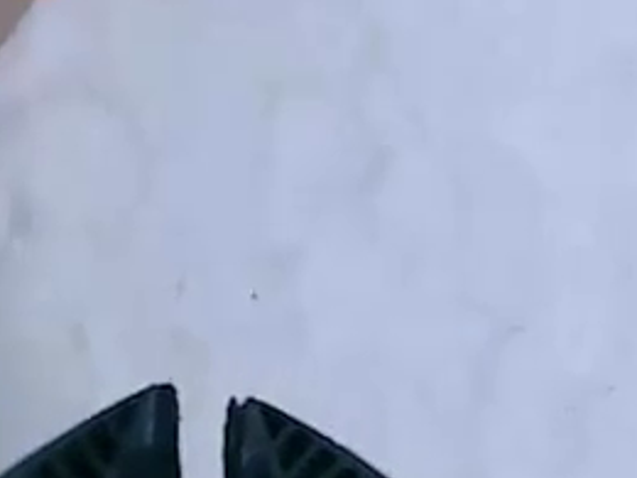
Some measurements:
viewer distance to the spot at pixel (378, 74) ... 258 millimeters
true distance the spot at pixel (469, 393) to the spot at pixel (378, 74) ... 76 millimeters
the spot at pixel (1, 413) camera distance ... 206 millimeters
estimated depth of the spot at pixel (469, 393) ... 231 millimeters
